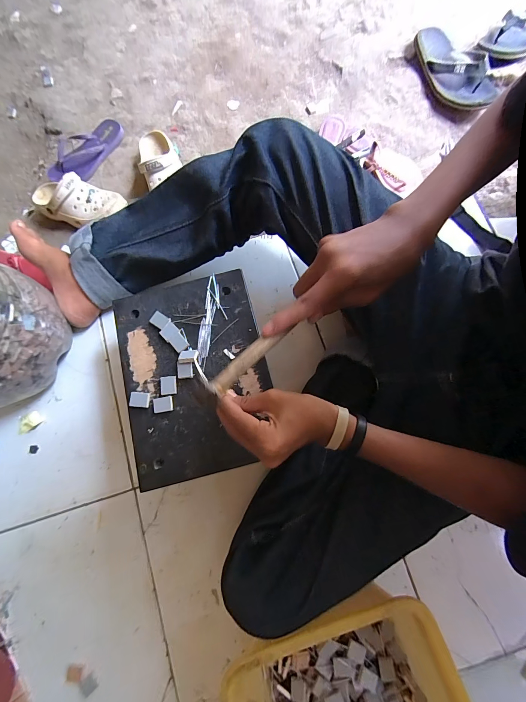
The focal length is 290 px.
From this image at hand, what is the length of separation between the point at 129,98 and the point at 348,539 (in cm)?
114.7

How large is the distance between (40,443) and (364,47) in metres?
1.177

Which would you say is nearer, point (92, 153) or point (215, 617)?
point (215, 617)

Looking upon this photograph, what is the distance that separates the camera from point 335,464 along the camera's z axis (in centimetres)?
41.4

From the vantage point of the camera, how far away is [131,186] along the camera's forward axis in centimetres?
75.5

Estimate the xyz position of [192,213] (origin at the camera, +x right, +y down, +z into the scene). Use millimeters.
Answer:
(-112, -219, 464)

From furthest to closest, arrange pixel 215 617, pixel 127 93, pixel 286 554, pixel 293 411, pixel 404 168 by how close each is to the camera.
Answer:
pixel 127 93
pixel 404 168
pixel 215 617
pixel 286 554
pixel 293 411

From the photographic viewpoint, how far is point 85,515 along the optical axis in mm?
496

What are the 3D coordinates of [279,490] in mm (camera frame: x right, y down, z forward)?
(23, 196, 411)

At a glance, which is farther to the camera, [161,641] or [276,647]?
[161,641]

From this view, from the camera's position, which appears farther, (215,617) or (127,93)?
(127,93)

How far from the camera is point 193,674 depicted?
43.8 cm

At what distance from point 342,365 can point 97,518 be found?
0.483m

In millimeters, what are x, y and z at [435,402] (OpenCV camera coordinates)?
(222, 66, 376)

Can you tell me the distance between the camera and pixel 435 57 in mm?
706

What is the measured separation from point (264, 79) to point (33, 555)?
1.186 m

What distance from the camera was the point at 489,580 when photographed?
0.461 meters

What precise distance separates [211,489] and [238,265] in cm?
42.1

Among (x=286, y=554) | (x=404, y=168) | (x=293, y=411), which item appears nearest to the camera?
(x=293, y=411)

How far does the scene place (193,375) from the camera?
40.6cm

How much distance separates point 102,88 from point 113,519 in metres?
1.105

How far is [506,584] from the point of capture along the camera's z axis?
1.493 feet

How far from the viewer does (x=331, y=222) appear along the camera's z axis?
406 millimetres
